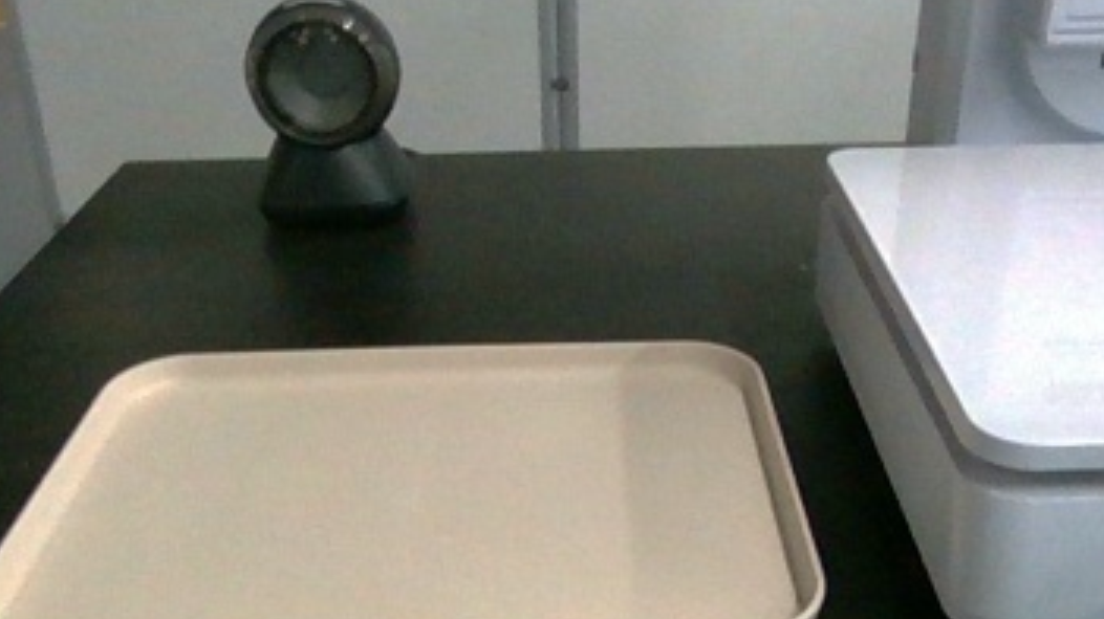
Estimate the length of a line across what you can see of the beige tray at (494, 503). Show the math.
Physical size ≈ 30.6 cm
Edge pixels: (20, 515), (797, 496)
Apparent size = √((797 − 20)² + (515 − 496)²) = 777 px
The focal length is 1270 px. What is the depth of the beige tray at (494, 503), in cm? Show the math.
Distance from the camera = focal length × physical size / apparent size = 1270 × 30.6 / 777 = 50.0 cm
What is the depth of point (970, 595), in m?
0.403
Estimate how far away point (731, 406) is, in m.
0.573
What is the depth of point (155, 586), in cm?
47.4
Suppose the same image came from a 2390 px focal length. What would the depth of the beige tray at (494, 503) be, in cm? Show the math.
Distance from the camera = focal length × physical size / apparent size = 2390 × 30.6 / 777 = 94.1 cm
